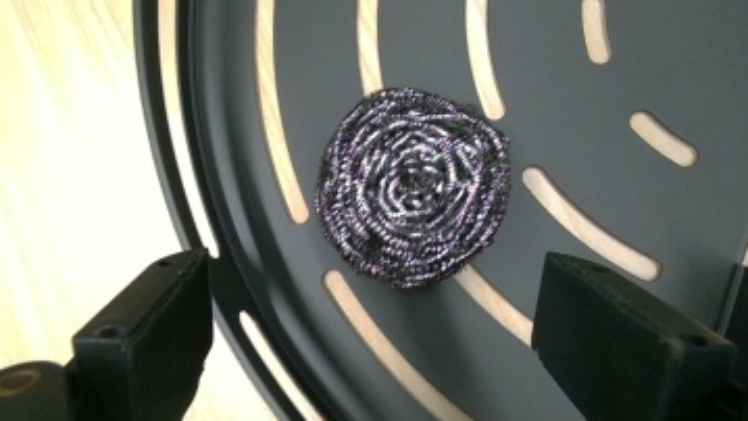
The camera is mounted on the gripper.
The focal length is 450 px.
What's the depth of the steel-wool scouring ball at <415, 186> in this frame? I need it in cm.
12.9

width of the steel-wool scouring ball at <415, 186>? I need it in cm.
5.5

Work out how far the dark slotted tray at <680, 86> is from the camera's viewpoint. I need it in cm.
15.5

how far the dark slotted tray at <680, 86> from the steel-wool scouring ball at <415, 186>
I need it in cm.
10.7

